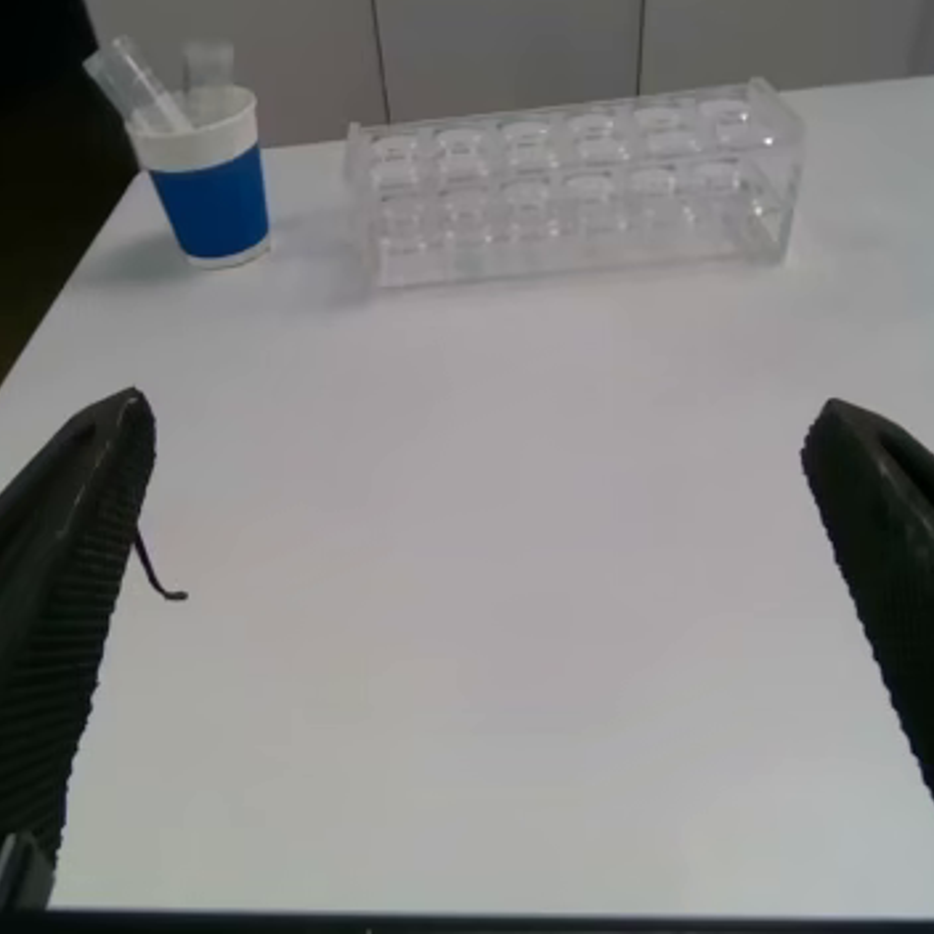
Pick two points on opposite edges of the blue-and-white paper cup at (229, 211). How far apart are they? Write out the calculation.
Physical size: about 8.4 cm
Endpoints: (197, 129), (247, 257)
Size in the image = sqrt((247 - 197)^2 + (257 - 129)^2) = 137 px
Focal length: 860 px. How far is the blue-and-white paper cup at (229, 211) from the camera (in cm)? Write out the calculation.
Distance from the camera = focal length * physical size / size in the image = 860 * 8.4 / 137 = 52.7 cm
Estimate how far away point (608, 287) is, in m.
0.470
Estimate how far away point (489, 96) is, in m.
1.368
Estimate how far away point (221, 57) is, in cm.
50.8
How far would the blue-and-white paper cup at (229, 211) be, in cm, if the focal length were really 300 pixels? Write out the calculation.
Distance from the camera = focal length * physical size / size in the image = 300 * 8.4 / 137 = 18.4 cm
